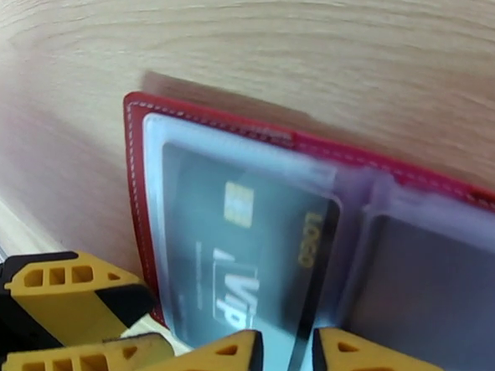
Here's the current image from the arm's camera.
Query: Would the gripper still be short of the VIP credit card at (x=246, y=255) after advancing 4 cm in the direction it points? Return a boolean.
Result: false
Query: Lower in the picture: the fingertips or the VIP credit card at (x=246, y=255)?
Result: the fingertips
